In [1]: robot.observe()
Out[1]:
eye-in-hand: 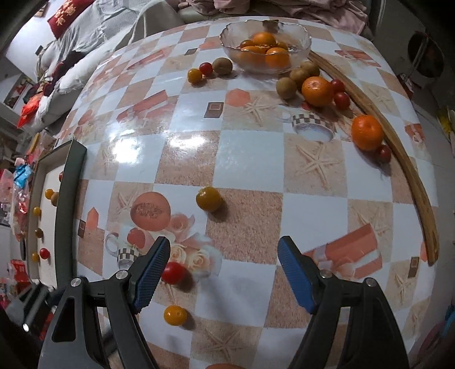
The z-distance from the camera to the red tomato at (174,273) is 13 centimeters.
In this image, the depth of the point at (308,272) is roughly 7 centimeters.
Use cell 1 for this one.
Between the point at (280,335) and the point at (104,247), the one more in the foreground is the point at (280,335).
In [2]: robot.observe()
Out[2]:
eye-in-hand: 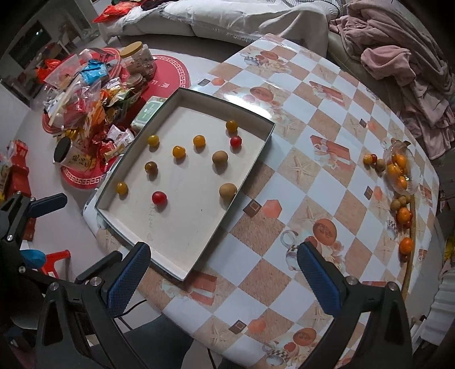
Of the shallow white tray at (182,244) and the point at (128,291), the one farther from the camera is the shallow white tray at (182,244).
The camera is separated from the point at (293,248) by 26 centimeters.
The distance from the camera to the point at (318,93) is 32 centimeters.
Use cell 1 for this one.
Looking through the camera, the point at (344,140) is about 15 centimeters away.
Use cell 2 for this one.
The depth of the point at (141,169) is 30 centimeters.
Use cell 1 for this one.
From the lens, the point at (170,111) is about 20 centimeters away.
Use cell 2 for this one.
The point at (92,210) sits 29 centimeters from the camera.
